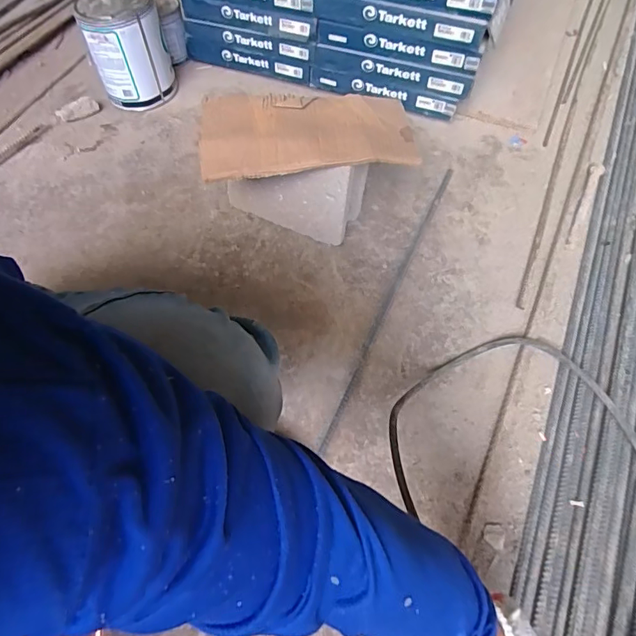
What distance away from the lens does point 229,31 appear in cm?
96.6

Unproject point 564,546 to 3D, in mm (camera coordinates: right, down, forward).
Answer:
(291, 268, 611)

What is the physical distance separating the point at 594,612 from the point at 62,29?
1573mm

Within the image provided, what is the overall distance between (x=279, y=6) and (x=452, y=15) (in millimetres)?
346

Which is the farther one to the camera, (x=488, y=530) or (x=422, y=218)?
(x=422, y=218)

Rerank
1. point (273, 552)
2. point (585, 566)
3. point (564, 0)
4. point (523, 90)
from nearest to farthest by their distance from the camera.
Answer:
point (273, 552)
point (585, 566)
point (523, 90)
point (564, 0)

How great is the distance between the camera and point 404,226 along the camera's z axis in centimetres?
85.3

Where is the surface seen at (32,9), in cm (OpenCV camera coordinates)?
(-77.4, -83.9, 112.3)

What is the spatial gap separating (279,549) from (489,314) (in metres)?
0.631

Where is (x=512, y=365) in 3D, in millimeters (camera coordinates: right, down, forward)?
(283, 66, 721)

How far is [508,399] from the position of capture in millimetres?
698

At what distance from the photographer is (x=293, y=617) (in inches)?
9.45

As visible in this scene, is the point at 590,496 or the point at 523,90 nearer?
the point at 590,496

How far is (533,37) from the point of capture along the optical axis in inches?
44.15

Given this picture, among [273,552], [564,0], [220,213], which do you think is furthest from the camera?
[564,0]

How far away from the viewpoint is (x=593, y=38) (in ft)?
3.814

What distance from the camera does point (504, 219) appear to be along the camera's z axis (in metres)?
0.866

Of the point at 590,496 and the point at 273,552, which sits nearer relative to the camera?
the point at 273,552

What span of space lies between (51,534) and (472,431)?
2.067 feet

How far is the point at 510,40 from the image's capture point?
110.6 centimetres

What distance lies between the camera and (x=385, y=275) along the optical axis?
0.798 m

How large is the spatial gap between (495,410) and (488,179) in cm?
46.7

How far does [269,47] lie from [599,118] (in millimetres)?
728
